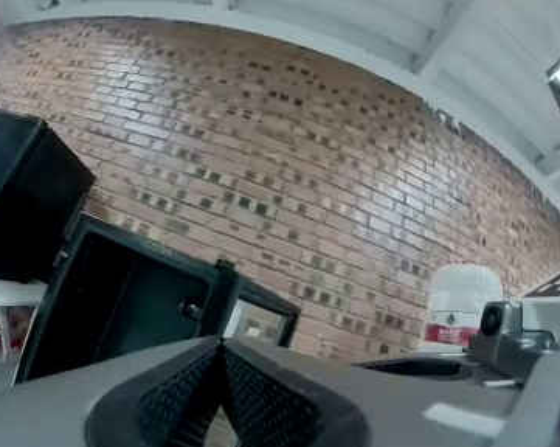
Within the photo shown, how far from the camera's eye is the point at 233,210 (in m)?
0.85

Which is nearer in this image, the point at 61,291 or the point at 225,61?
the point at 61,291

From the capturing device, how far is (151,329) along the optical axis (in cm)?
61.5

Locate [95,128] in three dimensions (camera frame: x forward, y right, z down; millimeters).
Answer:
(804, -812, -454)

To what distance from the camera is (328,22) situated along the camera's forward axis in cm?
141.1

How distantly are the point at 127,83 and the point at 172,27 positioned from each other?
1.830 feet

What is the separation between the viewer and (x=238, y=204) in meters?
0.86

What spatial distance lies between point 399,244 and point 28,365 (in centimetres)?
127.2

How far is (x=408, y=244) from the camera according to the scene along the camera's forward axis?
1.00m

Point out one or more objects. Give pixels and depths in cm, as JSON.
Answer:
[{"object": "fridge", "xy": [112, 303], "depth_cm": 57.5}]

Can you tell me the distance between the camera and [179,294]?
2.200 ft

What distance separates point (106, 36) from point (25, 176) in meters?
1.31

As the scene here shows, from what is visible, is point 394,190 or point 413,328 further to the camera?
point 394,190

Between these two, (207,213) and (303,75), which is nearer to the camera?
(207,213)

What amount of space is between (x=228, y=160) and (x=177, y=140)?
0.24 m

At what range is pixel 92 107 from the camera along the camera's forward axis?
828 mm

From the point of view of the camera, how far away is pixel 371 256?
0.94 meters

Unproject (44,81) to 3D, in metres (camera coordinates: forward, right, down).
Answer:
(0.799, -1.312, -0.880)
